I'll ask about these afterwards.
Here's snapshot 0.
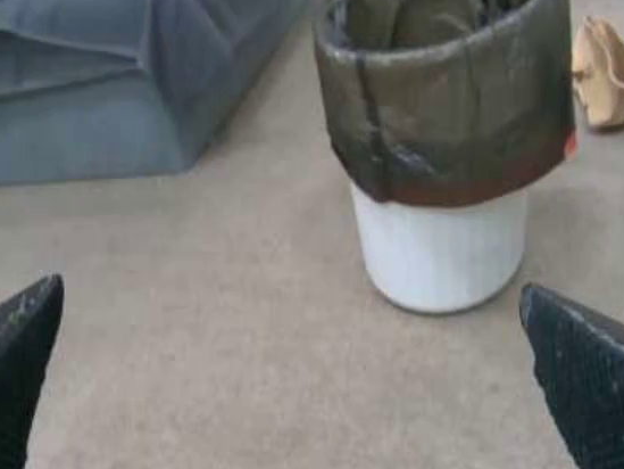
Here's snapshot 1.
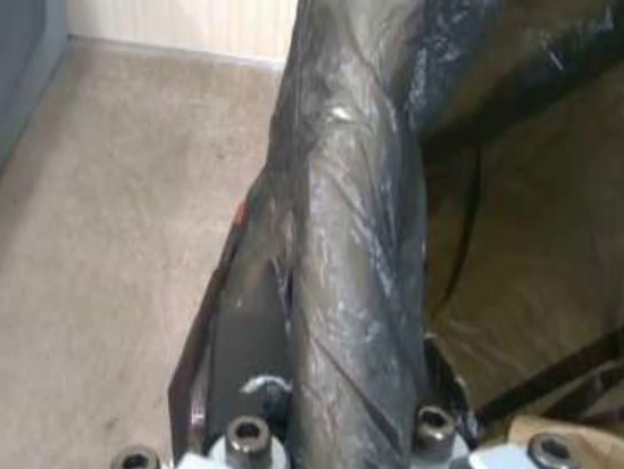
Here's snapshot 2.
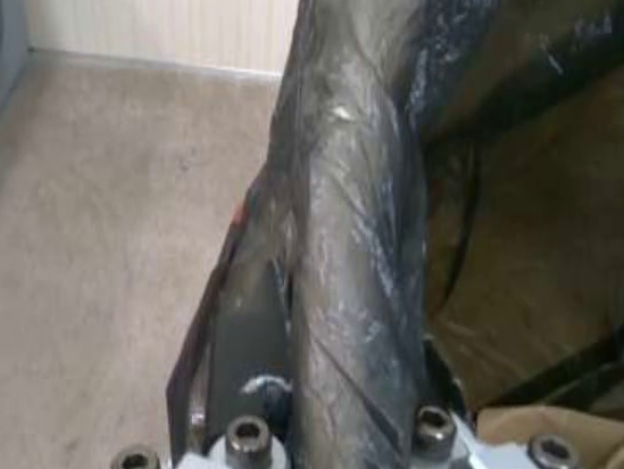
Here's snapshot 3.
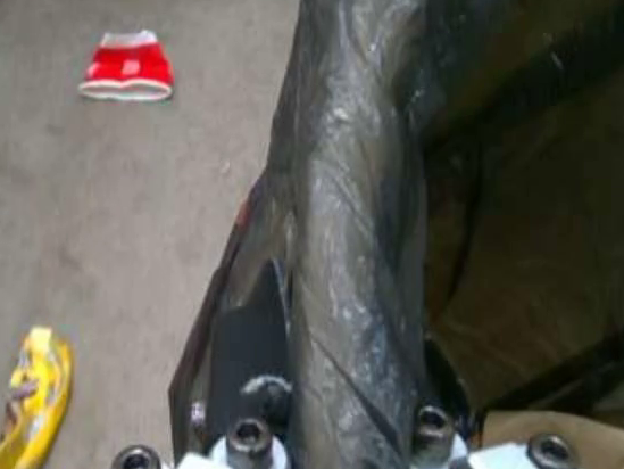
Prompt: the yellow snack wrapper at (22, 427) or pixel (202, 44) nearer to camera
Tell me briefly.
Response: The yellow snack wrapper at (22, 427).

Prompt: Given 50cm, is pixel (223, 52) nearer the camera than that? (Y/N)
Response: N

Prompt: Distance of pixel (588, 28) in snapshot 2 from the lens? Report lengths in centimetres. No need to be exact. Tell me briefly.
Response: The camera is 20cm from pixel (588, 28) in snapshot 2.

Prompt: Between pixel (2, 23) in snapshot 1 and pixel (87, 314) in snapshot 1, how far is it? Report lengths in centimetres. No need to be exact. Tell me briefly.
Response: I'd say 29cm.

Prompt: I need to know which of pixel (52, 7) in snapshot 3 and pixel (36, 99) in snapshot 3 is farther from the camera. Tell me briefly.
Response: Probably pixel (52, 7) in snapshot 3.

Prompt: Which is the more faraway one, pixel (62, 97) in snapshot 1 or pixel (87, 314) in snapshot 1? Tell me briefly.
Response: It's pixel (62, 97) in snapshot 1.

